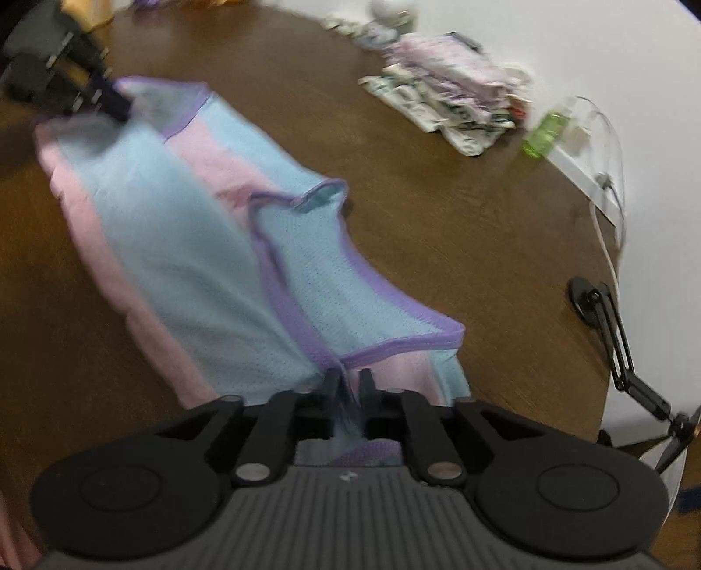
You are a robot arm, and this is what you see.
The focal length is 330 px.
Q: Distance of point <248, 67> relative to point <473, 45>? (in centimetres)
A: About 37.0 cm
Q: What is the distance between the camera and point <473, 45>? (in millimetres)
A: About 404 mm
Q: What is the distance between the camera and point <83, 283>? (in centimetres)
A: About 16.5 cm
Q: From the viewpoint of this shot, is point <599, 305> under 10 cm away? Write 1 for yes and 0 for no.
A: 0
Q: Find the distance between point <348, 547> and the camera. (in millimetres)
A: About 35 mm
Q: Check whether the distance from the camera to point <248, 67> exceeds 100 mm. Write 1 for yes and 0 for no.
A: 1
